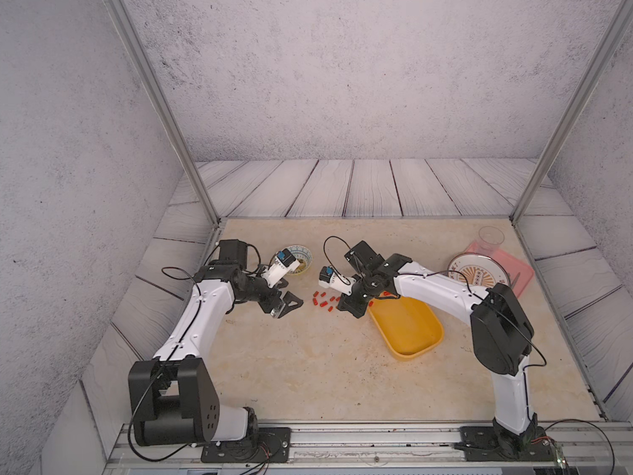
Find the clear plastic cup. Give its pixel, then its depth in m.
(491, 239), 1.103 m
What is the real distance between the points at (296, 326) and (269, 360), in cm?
11.9
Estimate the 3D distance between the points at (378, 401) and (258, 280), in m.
0.437
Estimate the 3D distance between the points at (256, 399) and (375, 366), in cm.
31.9
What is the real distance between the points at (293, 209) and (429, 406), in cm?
81.4
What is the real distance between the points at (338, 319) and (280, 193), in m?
0.525
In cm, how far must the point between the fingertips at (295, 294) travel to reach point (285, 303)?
9.8
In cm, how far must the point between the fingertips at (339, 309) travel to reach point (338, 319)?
10.0
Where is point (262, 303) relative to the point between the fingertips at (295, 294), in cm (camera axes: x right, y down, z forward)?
-6.6, 0.8, -7.9
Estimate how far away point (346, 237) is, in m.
1.187
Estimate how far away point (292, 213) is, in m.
1.265
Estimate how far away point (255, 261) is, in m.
0.735
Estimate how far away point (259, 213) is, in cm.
126.3
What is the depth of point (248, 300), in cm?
71.8
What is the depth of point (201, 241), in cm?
118.9
